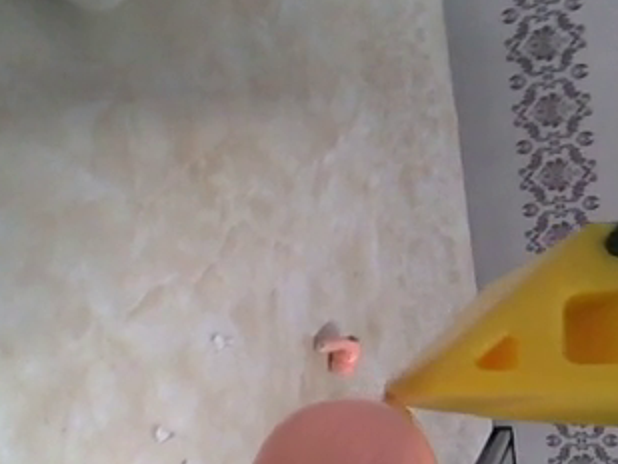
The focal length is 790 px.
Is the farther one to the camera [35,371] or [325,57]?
[325,57]

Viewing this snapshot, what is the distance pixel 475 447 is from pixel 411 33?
1.122ft

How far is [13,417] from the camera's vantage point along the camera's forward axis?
0.698ft

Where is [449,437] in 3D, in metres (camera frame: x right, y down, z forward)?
(0.108, 0.158, 0.592)

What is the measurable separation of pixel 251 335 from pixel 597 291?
0.24 m

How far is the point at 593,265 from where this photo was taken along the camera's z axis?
0.366ft

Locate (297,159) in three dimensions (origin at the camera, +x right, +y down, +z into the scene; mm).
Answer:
(-6, -35, 396)

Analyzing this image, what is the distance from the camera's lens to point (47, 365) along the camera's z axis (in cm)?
22.7

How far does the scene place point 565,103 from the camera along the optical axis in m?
0.73

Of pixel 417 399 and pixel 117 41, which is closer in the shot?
pixel 417 399

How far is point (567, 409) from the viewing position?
0.12 m

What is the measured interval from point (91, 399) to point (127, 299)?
0.04 metres

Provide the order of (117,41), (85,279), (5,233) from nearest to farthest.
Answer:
1. (5,233)
2. (85,279)
3. (117,41)

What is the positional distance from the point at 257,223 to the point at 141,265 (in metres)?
0.09

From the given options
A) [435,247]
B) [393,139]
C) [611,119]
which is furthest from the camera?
[611,119]

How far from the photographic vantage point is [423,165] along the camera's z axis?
23.31 inches

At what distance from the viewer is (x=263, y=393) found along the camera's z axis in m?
0.34

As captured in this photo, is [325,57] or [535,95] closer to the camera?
[325,57]

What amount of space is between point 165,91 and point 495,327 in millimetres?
215

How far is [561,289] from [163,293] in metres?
0.19

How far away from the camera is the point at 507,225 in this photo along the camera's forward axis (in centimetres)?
77.0

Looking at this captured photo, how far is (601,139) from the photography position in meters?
0.73

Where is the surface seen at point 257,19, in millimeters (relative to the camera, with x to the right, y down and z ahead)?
(-23, -96, 373)
